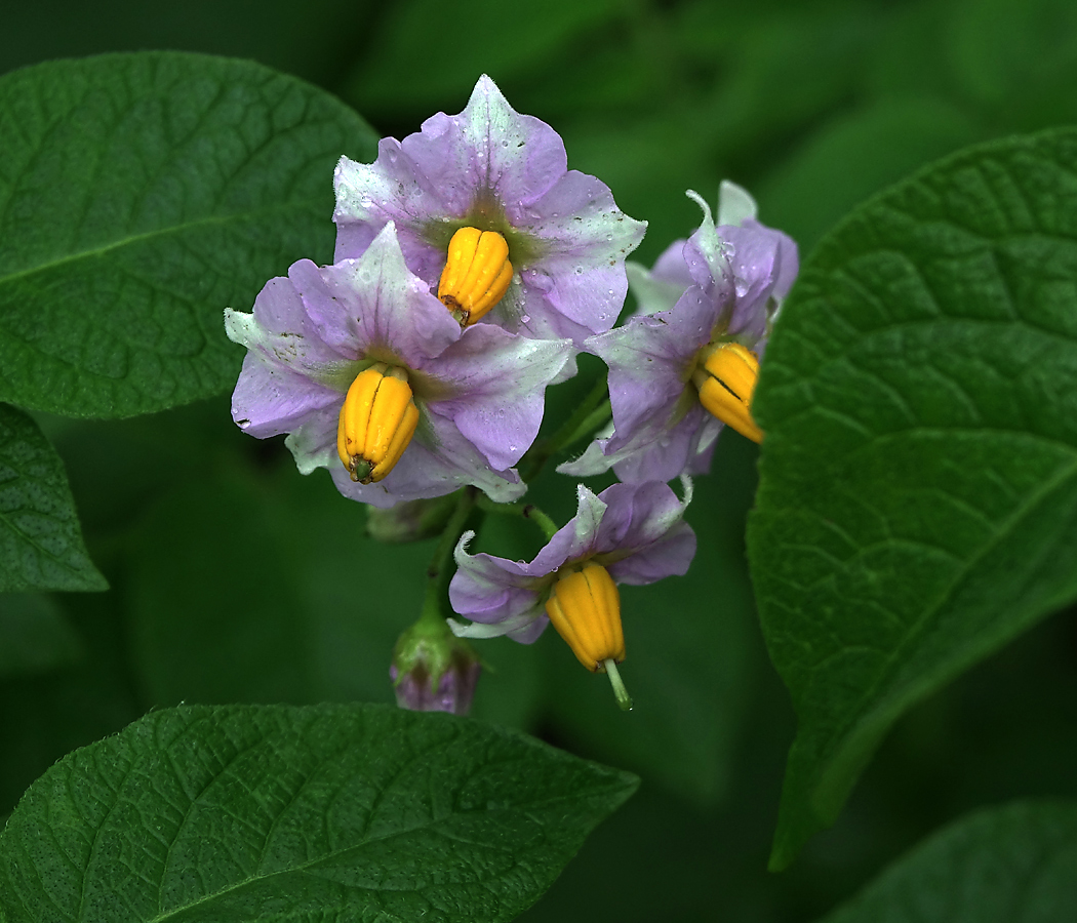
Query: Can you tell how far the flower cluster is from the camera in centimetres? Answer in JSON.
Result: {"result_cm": 15.0}
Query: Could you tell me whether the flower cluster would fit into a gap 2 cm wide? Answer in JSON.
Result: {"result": false}
